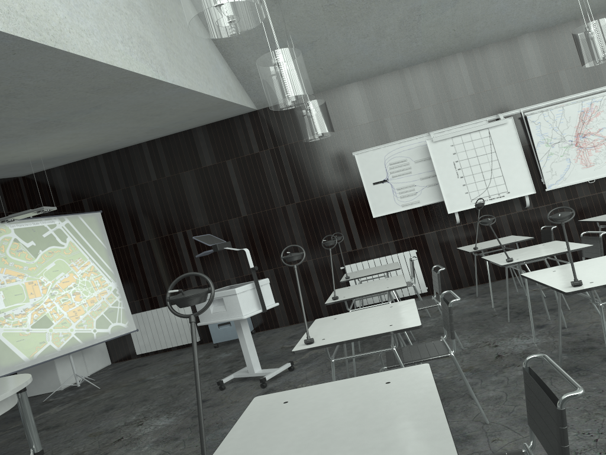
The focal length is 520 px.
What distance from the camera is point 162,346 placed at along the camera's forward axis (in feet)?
26.7

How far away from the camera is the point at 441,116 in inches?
296

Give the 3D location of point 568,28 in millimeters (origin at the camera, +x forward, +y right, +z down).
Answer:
(7292, 3688, -2759)

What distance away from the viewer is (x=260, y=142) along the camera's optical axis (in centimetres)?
791

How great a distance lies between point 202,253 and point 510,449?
3308 millimetres

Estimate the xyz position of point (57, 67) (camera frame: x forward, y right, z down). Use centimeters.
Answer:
(302, -141, -92)

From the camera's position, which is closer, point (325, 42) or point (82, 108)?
point (82, 108)

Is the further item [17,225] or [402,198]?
[402,198]

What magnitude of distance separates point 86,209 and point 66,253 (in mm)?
1503

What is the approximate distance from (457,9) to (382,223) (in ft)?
9.77

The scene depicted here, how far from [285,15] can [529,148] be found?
12.6 feet

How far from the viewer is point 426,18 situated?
6.67 meters

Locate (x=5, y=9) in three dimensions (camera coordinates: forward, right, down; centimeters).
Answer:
(236, -134, -98)

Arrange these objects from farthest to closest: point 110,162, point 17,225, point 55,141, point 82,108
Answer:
point 110,162, point 17,225, point 55,141, point 82,108

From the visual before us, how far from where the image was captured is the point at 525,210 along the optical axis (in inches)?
289

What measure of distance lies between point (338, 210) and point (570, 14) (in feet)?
13.5

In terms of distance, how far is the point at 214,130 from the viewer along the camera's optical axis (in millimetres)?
8025

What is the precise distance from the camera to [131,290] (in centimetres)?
826

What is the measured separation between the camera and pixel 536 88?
733cm

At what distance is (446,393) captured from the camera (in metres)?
3.52

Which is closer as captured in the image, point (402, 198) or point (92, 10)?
point (92, 10)

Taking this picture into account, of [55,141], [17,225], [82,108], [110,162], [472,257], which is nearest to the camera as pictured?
[82,108]

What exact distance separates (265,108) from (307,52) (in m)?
1.32
